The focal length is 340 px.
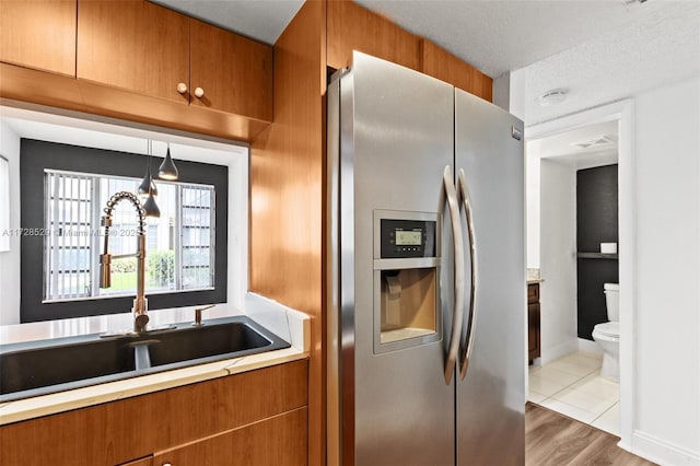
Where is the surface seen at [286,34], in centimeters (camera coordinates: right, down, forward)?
(-27, -82, 143)

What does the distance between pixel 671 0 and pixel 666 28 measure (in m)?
0.28

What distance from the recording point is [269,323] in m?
1.54

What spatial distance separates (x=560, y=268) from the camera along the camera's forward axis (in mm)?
4027

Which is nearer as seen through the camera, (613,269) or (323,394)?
(323,394)

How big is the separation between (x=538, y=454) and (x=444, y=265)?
5.82 feet

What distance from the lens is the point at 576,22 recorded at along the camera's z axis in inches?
56.1

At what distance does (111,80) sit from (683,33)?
2.49m

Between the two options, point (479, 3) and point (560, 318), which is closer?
point (479, 3)

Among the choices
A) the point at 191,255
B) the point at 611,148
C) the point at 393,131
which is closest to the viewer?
the point at 393,131

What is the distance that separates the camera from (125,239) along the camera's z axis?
172 centimetres

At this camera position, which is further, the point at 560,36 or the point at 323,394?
the point at 560,36

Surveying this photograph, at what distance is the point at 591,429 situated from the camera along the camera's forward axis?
8.04 feet

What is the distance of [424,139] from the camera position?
3.97 ft

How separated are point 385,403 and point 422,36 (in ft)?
4.71

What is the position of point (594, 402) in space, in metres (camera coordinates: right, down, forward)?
(2.03, 1.40, 2.86)

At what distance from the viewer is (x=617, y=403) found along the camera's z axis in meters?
2.83

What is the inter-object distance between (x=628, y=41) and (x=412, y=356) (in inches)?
73.8

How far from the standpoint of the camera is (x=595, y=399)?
290cm

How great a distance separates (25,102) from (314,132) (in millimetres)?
1155

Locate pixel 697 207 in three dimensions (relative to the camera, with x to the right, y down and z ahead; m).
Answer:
(2.05, -0.15, 2.04)

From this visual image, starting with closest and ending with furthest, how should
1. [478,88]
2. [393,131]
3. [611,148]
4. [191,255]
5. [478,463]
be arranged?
[393,131] → [478,463] → [478,88] → [191,255] → [611,148]

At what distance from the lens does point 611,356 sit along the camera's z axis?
3277mm
